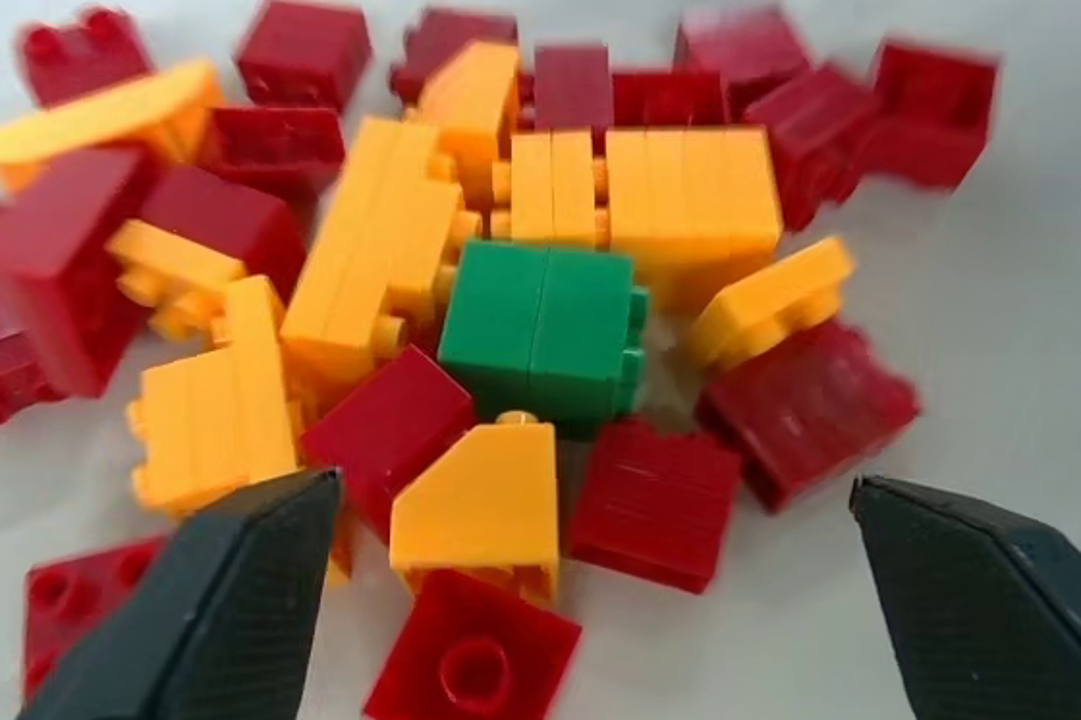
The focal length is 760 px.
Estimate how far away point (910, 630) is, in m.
0.087
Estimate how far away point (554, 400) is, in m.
0.149
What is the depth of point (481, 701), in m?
0.130
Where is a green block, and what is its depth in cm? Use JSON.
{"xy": [498, 282], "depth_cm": 15.1}
